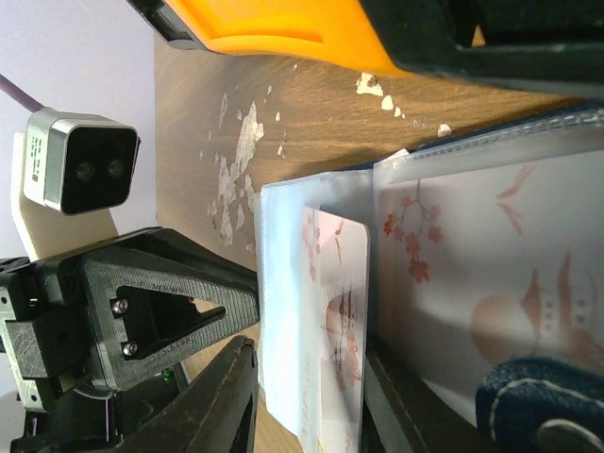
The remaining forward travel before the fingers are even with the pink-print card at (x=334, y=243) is 18 millimetres.
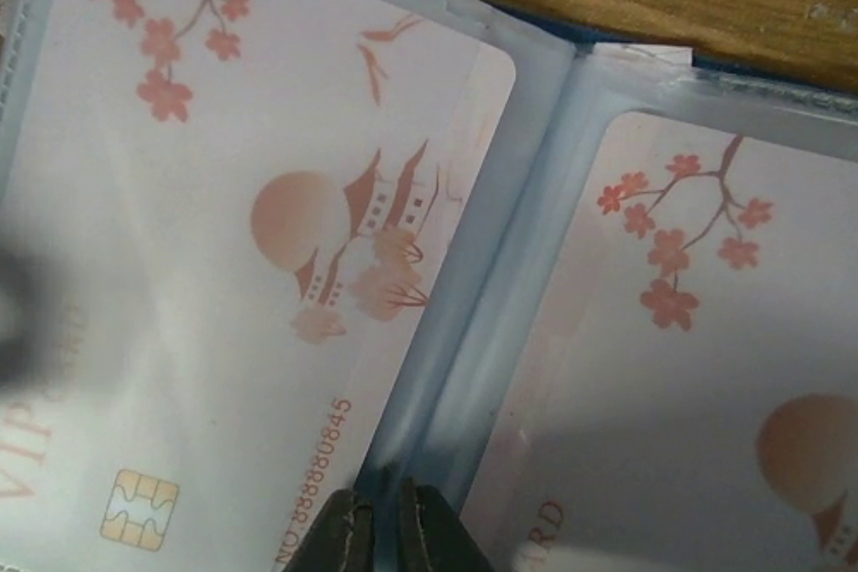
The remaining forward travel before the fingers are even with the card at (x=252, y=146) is 11 millimetres.
